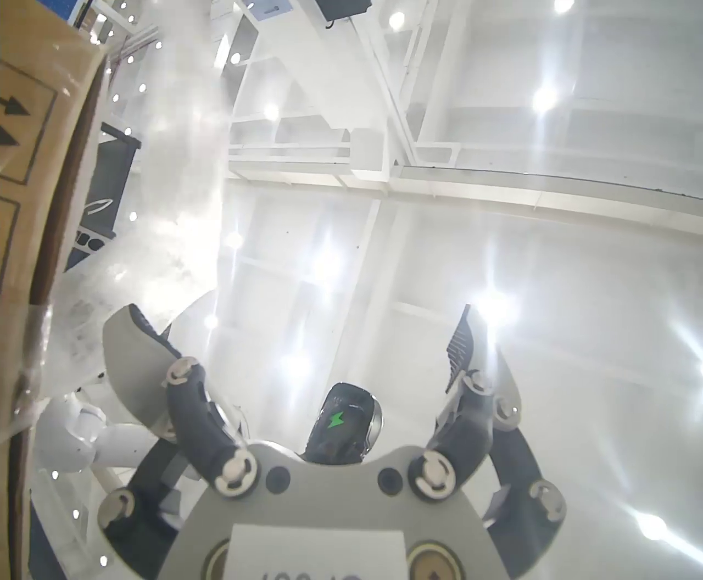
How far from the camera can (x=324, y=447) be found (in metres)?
0.65

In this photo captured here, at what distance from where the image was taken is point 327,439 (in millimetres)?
662

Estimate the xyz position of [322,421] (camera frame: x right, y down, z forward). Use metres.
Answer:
(-0.037, 0.340, 0.701)

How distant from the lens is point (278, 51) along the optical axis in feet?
11.06

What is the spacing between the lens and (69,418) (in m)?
0.47

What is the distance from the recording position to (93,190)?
2.646 ft

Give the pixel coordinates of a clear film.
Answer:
(181, 163)

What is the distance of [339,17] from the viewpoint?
2.98 meters

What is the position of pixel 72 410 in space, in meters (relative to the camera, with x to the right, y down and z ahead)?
(-0.514, 0.224, 0.473)

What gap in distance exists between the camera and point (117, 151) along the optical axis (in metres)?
0.75

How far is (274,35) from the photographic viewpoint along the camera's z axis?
124.38 inches
